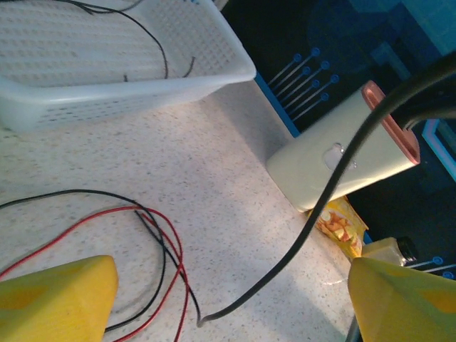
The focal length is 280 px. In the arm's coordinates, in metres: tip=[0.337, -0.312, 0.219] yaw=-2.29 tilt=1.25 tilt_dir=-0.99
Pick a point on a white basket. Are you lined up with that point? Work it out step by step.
White basket: pixel (142, 85)
Spot straight below the gripper: (71, 338)
Offset right in the picture ≈ -0.033 m (as if seen from straight overhead; perspective puts the point's pixel right of the landing spot)
Offset up in the picture ≈ 0.186 m
Picture right, in the arm's axes = (cos(yaw), sin(yaw)) = (cos(-2.29), sin(-2.29)) = (-0.659, -0.752)
Picture up, in the arm's axes = (-sin(yaw), cos(yaw)) = (0.752, -0.659)
Move = offset right × picture right + offset up × picture up = -0.033 × (-0.659, -0.752) + 0.186 × (0.752, -0.659) = (0.162, -0.098) m
Target = tip + move = (0.337, -0.312) + (0.162, -0.098) = (0.499, -0.410) m
Distance to move = √(0.162² + (-0.098)²) = 0.189 m
Lined up (within 0.02 m)? 0.189 ≥ 0.02, so no
